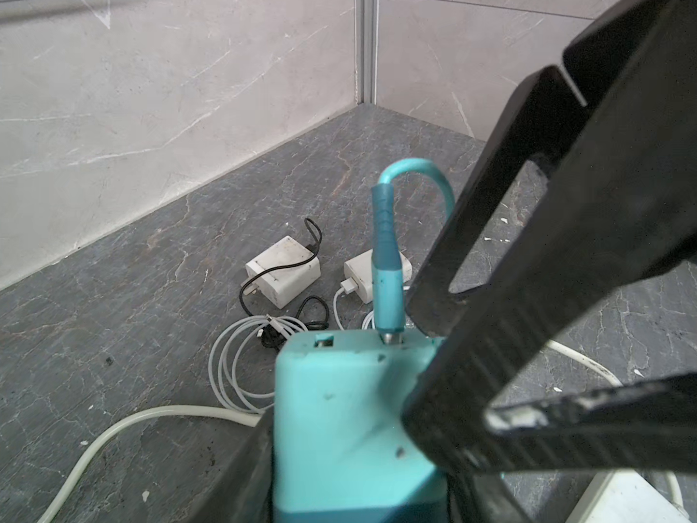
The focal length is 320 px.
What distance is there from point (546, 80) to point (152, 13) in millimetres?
477

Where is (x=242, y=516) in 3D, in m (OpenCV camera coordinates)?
(-0.021, 0.048, 0.070)

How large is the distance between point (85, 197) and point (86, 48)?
6.29 inches

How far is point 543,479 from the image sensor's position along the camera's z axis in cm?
23.3

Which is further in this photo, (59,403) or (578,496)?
(59,403)

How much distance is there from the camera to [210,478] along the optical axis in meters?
0.246

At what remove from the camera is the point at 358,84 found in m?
0.706

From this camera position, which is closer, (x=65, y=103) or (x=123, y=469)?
(x=123, y=469)

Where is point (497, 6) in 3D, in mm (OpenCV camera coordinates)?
(243, -388, 498)

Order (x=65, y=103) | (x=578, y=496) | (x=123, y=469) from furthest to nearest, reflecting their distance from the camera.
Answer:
(x=65, y=103) > (x=123, y=469) > (x=578, y=496)

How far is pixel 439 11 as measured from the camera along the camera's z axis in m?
0.555

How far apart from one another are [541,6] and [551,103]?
552 millimetres

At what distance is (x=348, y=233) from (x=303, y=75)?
34.4 centimetres

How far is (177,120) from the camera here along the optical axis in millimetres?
459

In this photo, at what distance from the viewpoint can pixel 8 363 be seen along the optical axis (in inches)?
12.27

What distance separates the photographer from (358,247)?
1.301 feet

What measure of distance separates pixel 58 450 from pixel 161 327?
0.106 metres

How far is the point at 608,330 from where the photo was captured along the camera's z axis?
1.015 feet

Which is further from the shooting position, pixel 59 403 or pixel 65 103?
pixel 65 103

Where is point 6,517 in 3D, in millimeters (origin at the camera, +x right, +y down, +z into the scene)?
(-228, 159, 237)

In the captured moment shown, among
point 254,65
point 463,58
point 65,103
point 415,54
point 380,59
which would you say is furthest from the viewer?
point 380,59

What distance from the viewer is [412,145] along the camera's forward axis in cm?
56.2

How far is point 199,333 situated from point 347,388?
0.291 meters
